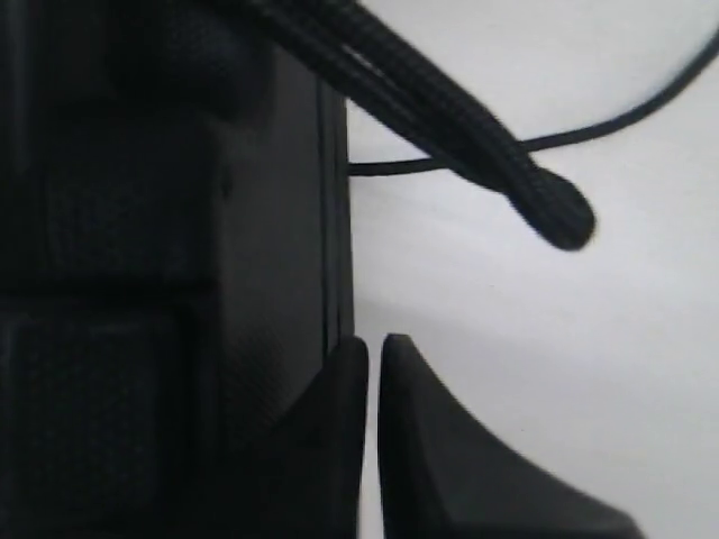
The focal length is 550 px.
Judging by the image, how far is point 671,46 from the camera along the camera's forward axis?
0.309 metres

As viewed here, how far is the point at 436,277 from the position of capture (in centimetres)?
30.4

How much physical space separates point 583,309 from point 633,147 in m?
0.093

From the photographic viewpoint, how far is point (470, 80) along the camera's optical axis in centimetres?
29.8

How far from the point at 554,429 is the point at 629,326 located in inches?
2.84

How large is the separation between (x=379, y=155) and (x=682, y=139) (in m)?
0.170

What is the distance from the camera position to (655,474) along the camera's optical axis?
321mm

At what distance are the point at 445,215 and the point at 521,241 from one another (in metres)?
0.046

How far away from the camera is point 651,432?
32.0cm

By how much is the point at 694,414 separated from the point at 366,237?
21.6 cm

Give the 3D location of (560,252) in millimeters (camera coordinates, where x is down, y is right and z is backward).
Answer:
(2, 113, -310)

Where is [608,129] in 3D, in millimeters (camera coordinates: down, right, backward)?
(-64, 135, -302)

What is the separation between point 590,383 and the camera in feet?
1.031

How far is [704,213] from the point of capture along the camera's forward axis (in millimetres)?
314

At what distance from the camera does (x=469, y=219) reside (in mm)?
305

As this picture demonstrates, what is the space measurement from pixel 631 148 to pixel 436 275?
0.422 feet

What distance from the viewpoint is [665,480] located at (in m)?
0.321

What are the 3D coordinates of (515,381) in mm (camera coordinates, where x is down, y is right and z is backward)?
(74, 88, -310)
